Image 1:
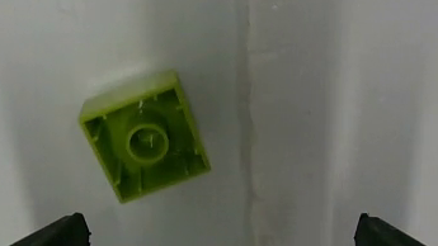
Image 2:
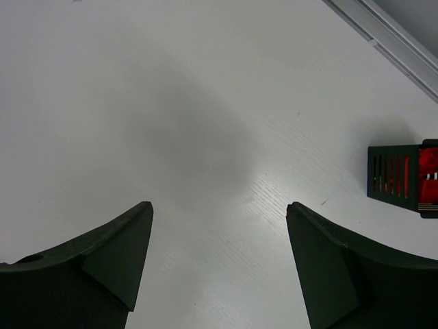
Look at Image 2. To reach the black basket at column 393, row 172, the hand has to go right.
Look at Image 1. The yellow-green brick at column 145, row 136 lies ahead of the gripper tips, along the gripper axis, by 2.4 centimetres.
